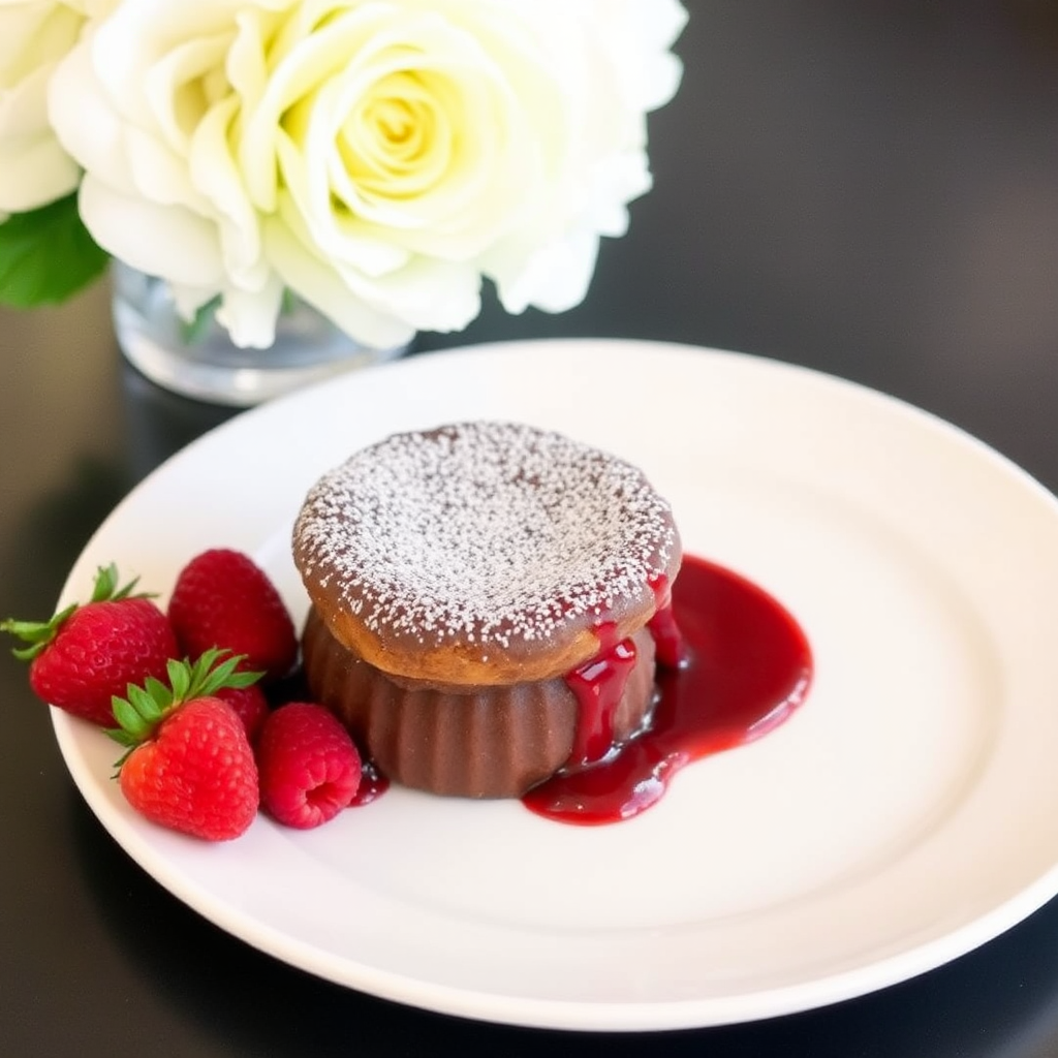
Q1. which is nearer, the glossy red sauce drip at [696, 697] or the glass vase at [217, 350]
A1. The glossy red sauce drip

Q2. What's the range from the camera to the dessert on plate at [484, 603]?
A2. About 42.1 cm

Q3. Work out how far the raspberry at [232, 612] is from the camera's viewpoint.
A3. About 43.7 cm

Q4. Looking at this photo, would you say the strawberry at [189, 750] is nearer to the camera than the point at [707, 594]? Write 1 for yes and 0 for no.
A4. 1

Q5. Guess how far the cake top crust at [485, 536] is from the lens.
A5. About 44.7 cm

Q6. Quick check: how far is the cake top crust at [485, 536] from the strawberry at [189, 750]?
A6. About 8.6 cm

